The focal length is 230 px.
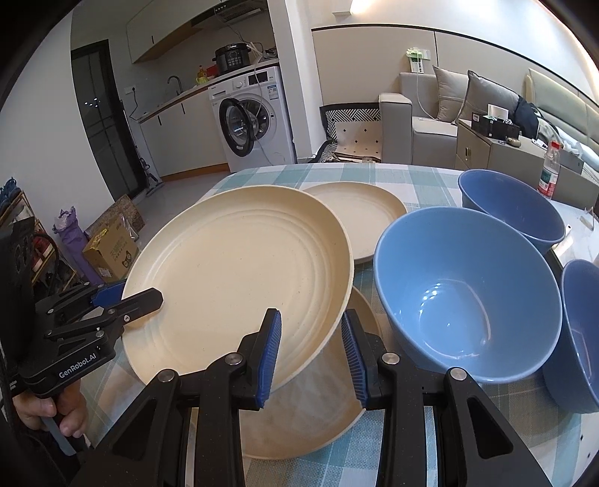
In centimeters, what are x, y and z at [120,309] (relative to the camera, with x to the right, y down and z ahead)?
(-13.9, 3.7, 12.3)

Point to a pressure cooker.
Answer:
[232, 58]

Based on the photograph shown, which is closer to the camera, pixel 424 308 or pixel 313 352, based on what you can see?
pixel 313 352

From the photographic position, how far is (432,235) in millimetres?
197

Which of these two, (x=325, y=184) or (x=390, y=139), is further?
(x=390, y=139)

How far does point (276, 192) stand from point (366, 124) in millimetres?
1979

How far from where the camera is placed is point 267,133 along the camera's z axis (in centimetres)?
150.6

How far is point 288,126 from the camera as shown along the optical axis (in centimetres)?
147.2

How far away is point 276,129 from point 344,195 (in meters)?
1.42

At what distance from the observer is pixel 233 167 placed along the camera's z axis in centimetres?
178.4

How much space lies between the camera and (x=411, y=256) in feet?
0.63

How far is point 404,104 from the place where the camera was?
3.142ft

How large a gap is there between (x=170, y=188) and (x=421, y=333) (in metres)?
2.58

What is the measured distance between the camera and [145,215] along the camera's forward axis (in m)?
1.68

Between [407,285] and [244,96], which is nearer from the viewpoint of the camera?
[407,285]

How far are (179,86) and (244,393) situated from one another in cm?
299.9

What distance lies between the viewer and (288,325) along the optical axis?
14.3cm

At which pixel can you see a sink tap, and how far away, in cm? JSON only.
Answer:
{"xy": [180, 87], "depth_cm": 174.6}

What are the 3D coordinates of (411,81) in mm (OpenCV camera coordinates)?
(778, -1372, 1244)
